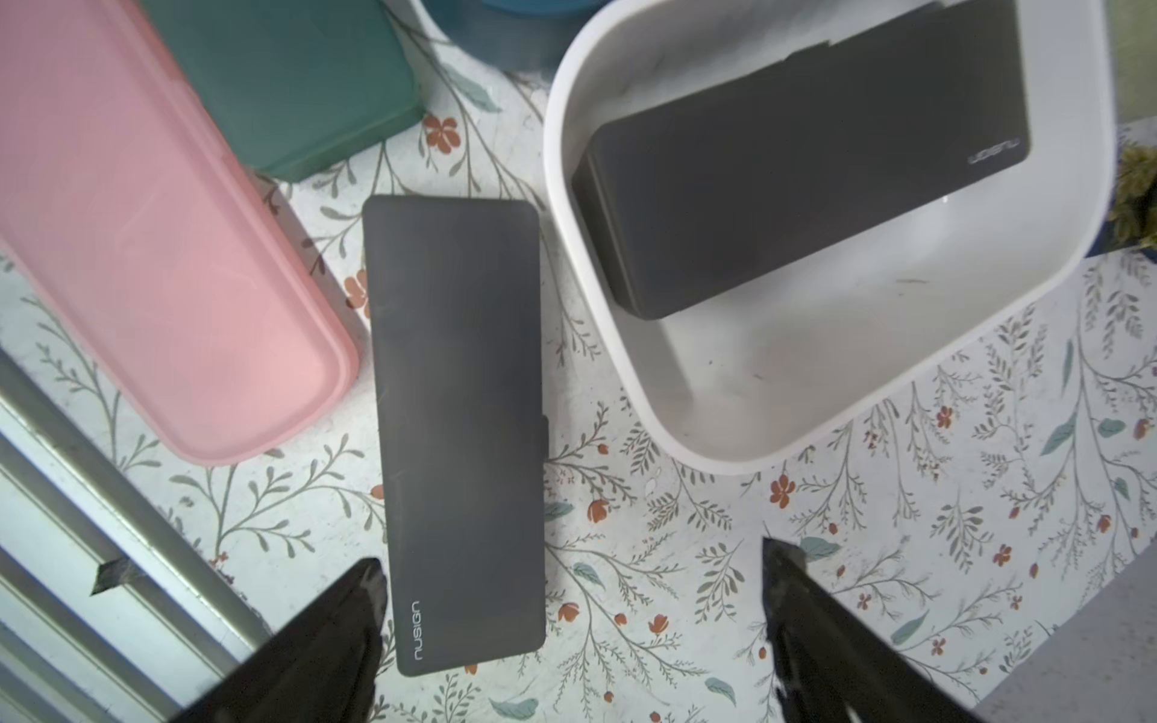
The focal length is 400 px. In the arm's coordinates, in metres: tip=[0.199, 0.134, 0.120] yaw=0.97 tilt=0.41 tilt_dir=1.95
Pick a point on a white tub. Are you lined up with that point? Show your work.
White tub: at (749, 372)
Spot straight below the gripper: (529, 451)
Offset right in the picture ≈ 0.125 m
Offset up in the picture ≈ 0.025 m
Picture right, in the arm's axes = (cos(yaw), sin(yaw)) = (cos(0.97), sin(0.97)) = (0.565, 0.825)
Picture up, in the arm's axes = (-sin(yaw), cos(yaw)) = (-0.825, 0.565)
Move = offset right × picture right + offset up × picture up = 0.125 × (0.565, 0.825) + 0.025 × (-0.825, 0.565) = (0.050, 0.117) m
New position = tip + move = (0.199, 0.134) + (0.050, 0.117) = (0.249, 0.251) m
Distance to move = √(0.050² + 0.117²) = 0.127 m
Lined up (within 0.02 m)? 0.127 ≥ 0.02, so no
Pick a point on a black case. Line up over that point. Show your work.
Black case: at (733, 179)
Spot straight below the gripper: (529, 451)
Offset right in the picture ≈ 0.081 m
Offset up in the picture ≈ 0.108 m
Picture right, in the arm's axes = (cos(yaw), sin(yaw)) = (cos(0.97), sin(0.97)) = (0.565, 0.825)
Picture up, in the arm's axes = (-sin(yaw), cos(yaw)) = (-0.825, 0.565)
Move = offset right × picture right + offset up × picture up = 0.081 × (0.565, 0.825) + 0.108 × (-0.825, 0.565) = (-0.043, 0.128) m
New position = tip + move = (0.199, 0.134) + (-0.043, 0.128) = (0.156, 0.262) m
Distance to move = √((-0.043)² + 0.128²) = 0.135 m
Lined up before moving (within 0.02 m)? 0.135 ≥ 0.02, so no
